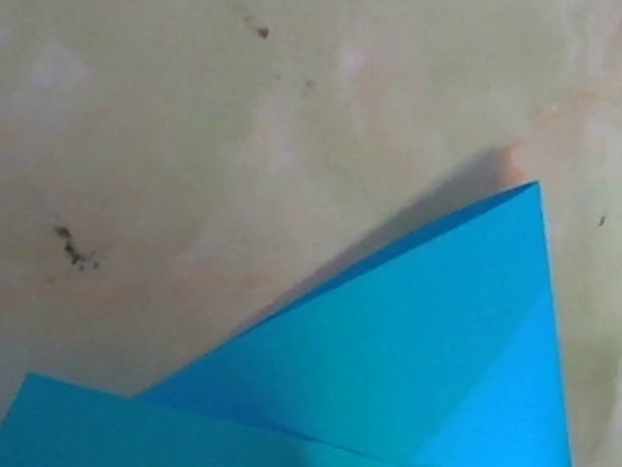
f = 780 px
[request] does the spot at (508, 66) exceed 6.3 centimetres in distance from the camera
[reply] Yes.
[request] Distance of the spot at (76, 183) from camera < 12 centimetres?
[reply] Yes.
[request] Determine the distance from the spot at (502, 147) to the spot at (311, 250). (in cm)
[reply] About 3.7 centimetres.
